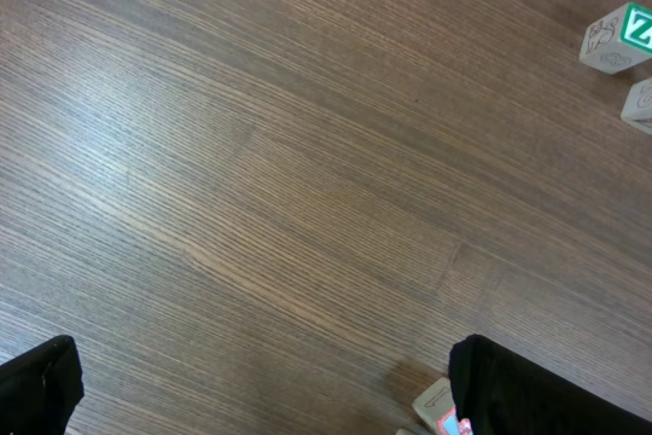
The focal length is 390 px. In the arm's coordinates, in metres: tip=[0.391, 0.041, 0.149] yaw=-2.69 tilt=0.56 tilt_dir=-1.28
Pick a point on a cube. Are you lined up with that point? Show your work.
Cube: at (632, 115)
Going straight down, the gripper lands at: (246, 294)
Offset right in the picture ≈ 0.282 m
Offset up in the picture ≈ 0.129 m
Picture right, in the arm's axes = (cos(yaw), sin(yaw)) = (cos(-2.69), sin(-2.69)) = (-0.900, -0.436)
Picture up, in the arm's axes = (-sin(yaw), cos(yaw)) = (0.436, -0.900)
Move = offset right × picture right + offset up × picture up = 0.282 × (-0.900, -0.436) + 0.129 × (0.436, -0.900) = (-0.198, -0.239) m
Target = tip + move = (0.391, 0.041) + (-0.198, -0.239) = (0.193, -0.198) m
Distance to move = √((-0.198)² + (-0.239)²) = 0.310 m
Lined up (within 0.02 m)? 0.310 ≥ 0.02, so no
